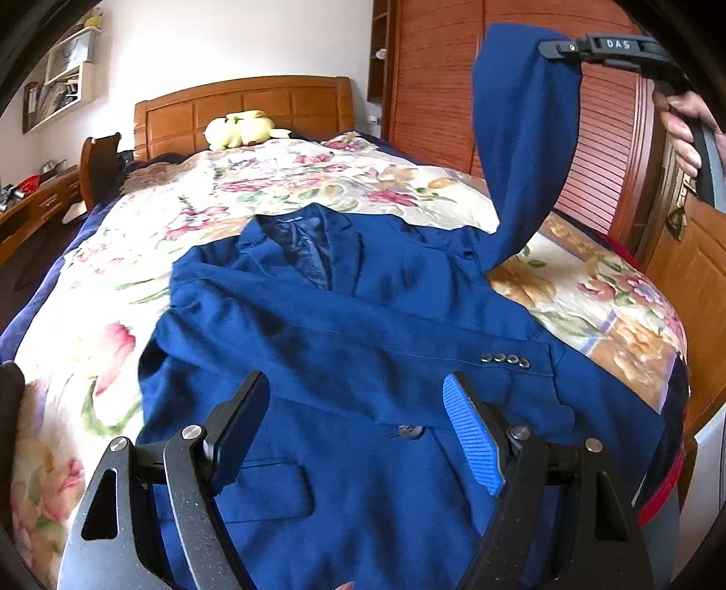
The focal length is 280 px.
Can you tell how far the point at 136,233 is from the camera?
Roughly 53.6 cm.

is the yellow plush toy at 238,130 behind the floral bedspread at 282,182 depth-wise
Yep

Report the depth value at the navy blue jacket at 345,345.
Maybe 27.8 cm.

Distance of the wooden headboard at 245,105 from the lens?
Approximately 126.4 cm.

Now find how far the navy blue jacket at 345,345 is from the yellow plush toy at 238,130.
Looks like 142.7 cm.

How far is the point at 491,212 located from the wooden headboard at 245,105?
I get 153.8 cm.

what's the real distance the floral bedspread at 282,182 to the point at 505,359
I get 83.1 cm.

